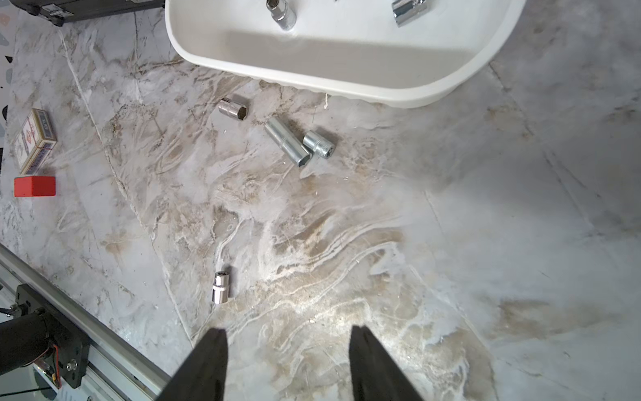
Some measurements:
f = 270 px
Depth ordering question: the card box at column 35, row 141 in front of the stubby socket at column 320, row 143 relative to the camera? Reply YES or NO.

NO.

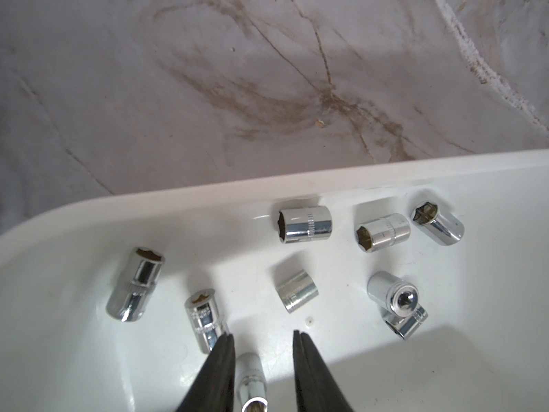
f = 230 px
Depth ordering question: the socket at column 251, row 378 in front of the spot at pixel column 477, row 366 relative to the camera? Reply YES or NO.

YES.

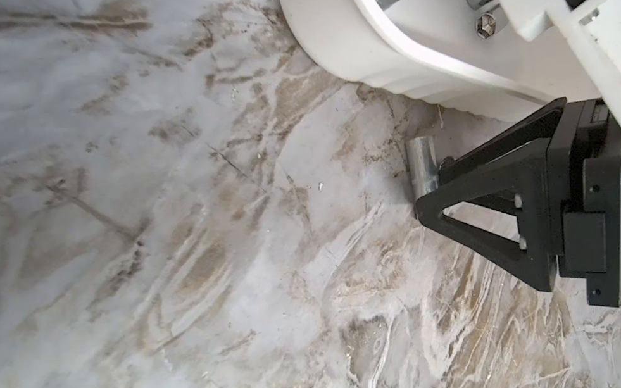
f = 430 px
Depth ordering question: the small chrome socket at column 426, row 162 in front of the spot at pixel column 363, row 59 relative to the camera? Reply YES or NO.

NO.

